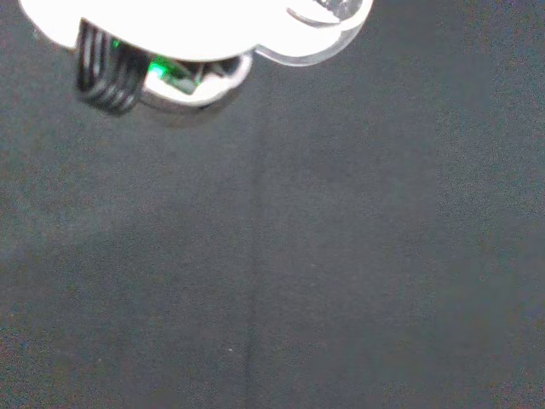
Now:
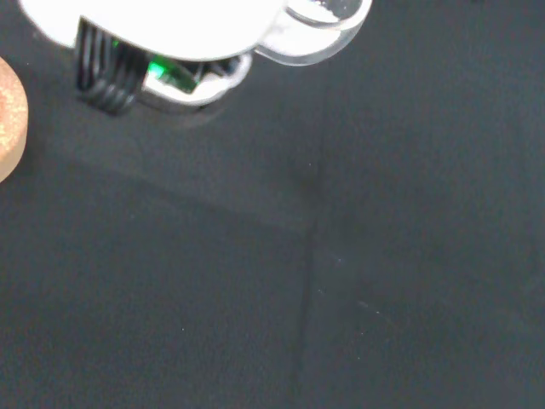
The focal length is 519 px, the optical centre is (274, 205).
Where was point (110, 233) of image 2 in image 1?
out of view
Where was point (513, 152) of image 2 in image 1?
out of view
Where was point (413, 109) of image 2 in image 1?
[407, 211]
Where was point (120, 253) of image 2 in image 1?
out of view
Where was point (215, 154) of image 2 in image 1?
[53, 383]
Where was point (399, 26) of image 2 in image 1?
[369, 94]
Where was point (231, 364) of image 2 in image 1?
out of view
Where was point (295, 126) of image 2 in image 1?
[205, 291]
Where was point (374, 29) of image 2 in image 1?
[329, 107]
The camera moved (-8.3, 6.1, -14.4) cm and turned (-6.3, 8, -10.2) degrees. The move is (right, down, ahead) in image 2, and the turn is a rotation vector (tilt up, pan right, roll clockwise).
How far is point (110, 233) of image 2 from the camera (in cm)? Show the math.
Match in image 1: out of view, so can't triangulate
Estimated depth ≈ 29.1 cm
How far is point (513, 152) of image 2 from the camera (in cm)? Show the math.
Match in image 1: out of view, so can't triangulate
Estimated depth ≈ 48.6 cm
